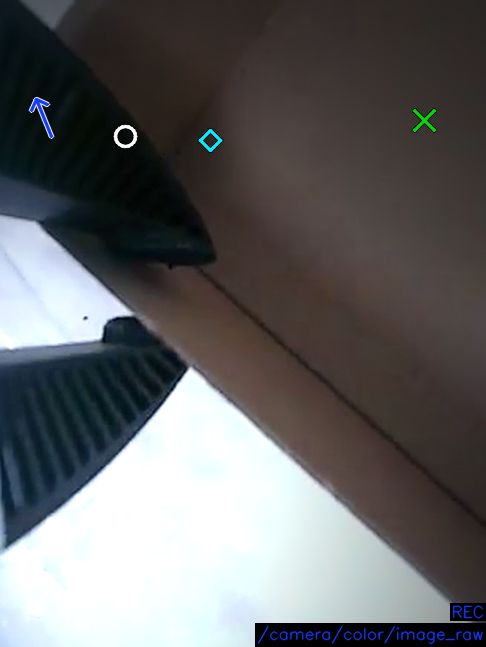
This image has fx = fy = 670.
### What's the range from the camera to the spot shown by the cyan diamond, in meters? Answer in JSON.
{"result_m": 0.168}

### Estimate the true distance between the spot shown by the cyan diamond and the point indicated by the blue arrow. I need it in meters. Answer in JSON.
{"result_m": 0.082}

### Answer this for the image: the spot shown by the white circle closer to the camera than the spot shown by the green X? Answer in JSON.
{"result": true}

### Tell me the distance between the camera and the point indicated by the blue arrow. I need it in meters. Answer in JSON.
{"result_m": 0.090}

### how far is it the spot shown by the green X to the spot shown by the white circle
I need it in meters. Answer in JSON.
{"result_m": 0.080}

